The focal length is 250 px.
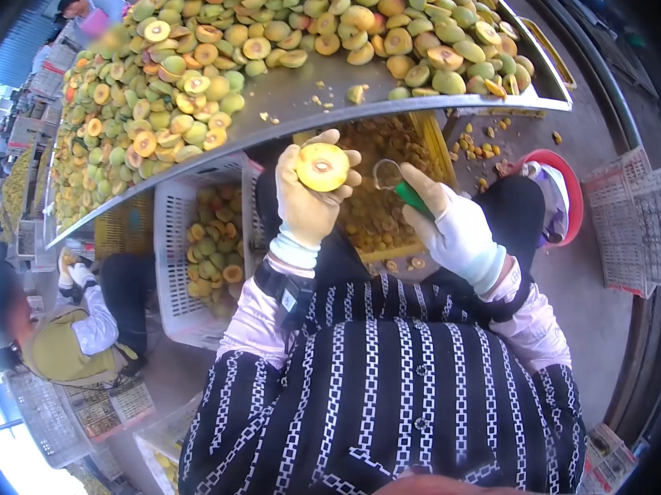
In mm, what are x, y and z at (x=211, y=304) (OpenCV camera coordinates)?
(-435, 209, 839)

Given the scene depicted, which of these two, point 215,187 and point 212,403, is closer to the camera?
point 212,403

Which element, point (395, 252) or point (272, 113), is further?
point (395, 252)

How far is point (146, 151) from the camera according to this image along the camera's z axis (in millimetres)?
423

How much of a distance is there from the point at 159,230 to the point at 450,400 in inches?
32.72

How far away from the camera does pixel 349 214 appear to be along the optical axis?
71.7 cm

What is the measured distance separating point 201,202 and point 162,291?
337 millimetres

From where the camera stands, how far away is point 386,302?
35.5 centimetres

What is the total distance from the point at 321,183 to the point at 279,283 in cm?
12.9

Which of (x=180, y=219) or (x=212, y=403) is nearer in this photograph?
(x=212, y=403)

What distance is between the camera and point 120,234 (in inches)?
38.06

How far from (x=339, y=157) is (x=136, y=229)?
97.0 centimetres

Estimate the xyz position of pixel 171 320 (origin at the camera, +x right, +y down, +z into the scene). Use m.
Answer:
(-0.513, 0.238, 0.679)

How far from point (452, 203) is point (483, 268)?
77 millimetres

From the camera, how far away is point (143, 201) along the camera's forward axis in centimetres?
86.9

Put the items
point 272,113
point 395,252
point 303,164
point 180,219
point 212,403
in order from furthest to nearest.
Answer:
1. point 180,219
2. point 395,252
3. point 272,113
4. point 303,164
5. point 212,403

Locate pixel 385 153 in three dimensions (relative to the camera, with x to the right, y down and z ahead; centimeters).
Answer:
(16.4, -27.5, 69.7)

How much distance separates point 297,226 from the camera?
28.9cm

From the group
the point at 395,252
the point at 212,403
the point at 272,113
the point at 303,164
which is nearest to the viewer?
the point at 212,403

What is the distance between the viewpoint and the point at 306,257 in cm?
32.8

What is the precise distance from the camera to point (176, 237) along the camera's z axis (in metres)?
0.742

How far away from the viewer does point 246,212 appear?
1.922ft

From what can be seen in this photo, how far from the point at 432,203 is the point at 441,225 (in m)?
0.025
